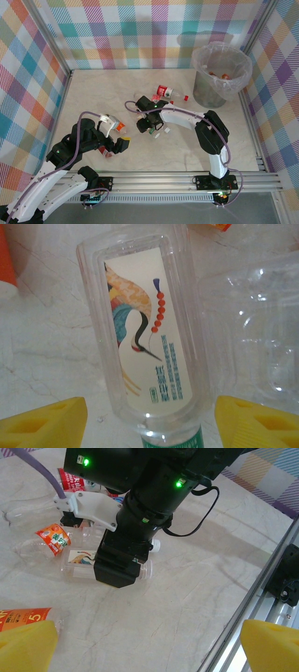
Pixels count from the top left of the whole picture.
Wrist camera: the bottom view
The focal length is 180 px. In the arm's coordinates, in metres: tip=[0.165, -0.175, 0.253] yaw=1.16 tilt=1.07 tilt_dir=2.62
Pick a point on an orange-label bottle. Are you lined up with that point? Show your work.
Orange-label bottle: pixel (23, 616)
Where the gripper would land if lowered straight down: (120, 667)
Error right in the picture ≈ -0.139 m
Error up in the picture ≈ 0.055 m
Picture right, in the arm's axes = (cos(yaw), sin(yaw)) = (cos(1.16), sin(1.16)) = (0.399, 0.917)
Picture up, in the arm's axes = (-sin(yaw), cos(yaw)) = (-0.917, 0.399)
Move = error right × picture right + error up × picture up = -0.139 × (0.399, 0.917) + 0.055 × (-0.917, 0.399) = (-0.106, -0.106) m
New position = tip + move = (0.165, -0.175) + (-0.106, -0.106) = (0.059, -0.281) m
Distance to move = √((-0.106)² + (-0.106)²) = 0.150 m
Lined up (within 0.02 m)? 0.150 ≥ 0.02, so no
